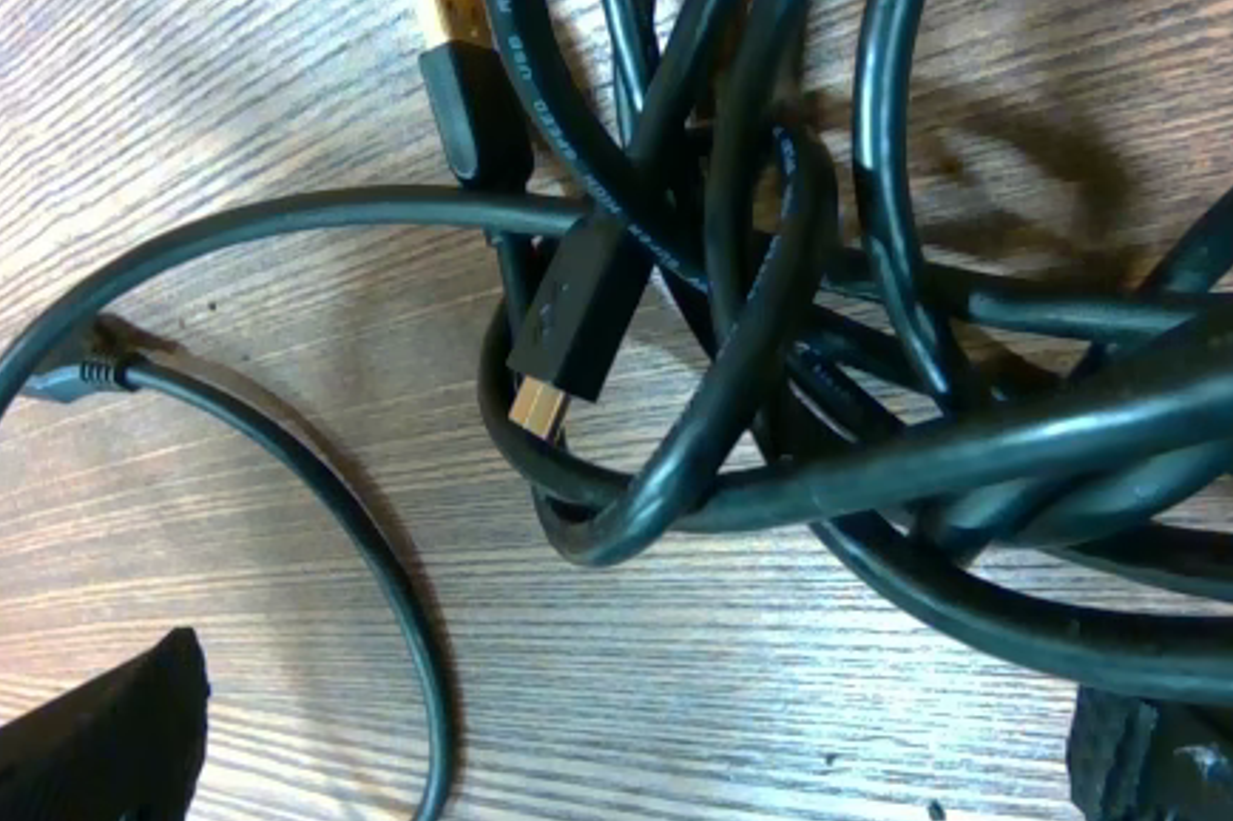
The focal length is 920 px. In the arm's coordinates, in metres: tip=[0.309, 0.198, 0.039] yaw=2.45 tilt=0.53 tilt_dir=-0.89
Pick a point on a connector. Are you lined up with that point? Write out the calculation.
Connector: pixel (475, 103)
Where the gripper would land: (823, 500)
Error right in the picture ≈ -0.052 m
Error up in the picture ≈ 0.055 m
Picture right, in the arm's axes = (cos(yaw), sin(yaw)) = (cos(2.45), sin(2.45)) = (-0.770, 0.638)
Picture up, in the arm's axes = (-sin(yaw), cos(yaw)) = (-0.638, -0.770)
Move = error right × picture right + error up × picture up = -0.052 × (-0.770, 0.638) + 0.055 × (-0.638, -0.770) = (0.005, -0.076) m
New position = tip + move = (0.309, 0.198) + (0.005, -0.076) = (0.314, 0.122) m
Length of the move = √(0.005² + (-0.076)²) = 0.076 m
Lined up (within 0.02 m)? 0.076 ≥ 0.02, so no
